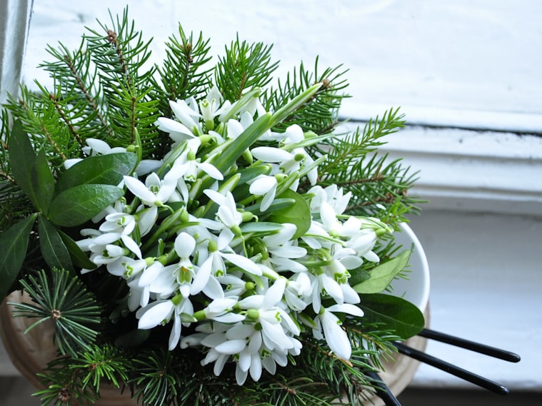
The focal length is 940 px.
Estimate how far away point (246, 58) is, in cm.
45.7
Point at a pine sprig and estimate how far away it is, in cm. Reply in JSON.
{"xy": [126, 81], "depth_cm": 46.0}
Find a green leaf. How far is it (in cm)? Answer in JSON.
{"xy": [30, 168], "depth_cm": 42.0}
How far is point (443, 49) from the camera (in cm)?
62.1
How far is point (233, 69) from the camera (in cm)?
45.8
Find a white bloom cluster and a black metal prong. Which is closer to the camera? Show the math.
White bloom cluster: at (233, 242), depth ≈ 41.0 cm
Black metal prong: at (452, 369), depth ≈ 47.5 cm
Depths: 41.0 < 47.5
Closer: white bloom cluster
